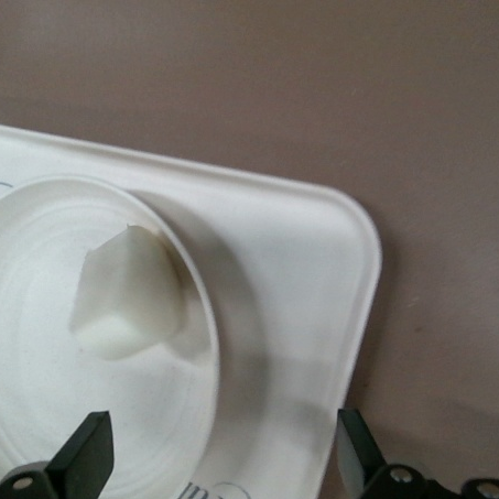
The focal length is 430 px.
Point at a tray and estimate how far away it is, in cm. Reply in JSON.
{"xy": [285, 252], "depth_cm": 21.3}
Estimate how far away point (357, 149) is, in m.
0.205
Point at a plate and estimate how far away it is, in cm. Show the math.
Location: (15, 384)
Opposite edges: (45, 460), (123, 191)
Size in the image = sqrt((123 - 45)^2 + (460 - 191)^2) = 280 px
Physical size: about 17.3 cm
Distance from the camera = focal length * physical size / size in the image = 430 * 17.3 / 280 = 26.6 cm
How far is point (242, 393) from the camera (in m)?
0.220
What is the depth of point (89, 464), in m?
0.130
